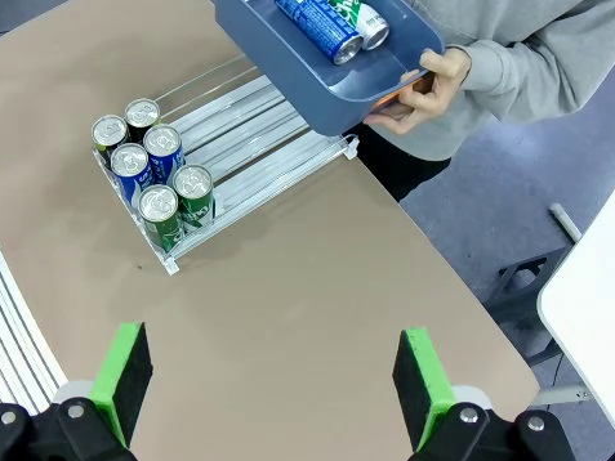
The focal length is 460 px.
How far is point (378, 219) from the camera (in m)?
0.748
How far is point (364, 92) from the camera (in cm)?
58.6
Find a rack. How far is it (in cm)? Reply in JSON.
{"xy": [241, 130], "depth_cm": 79.2}
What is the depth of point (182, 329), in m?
0.656
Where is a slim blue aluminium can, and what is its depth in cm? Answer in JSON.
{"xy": [129, 160], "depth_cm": 59.8}
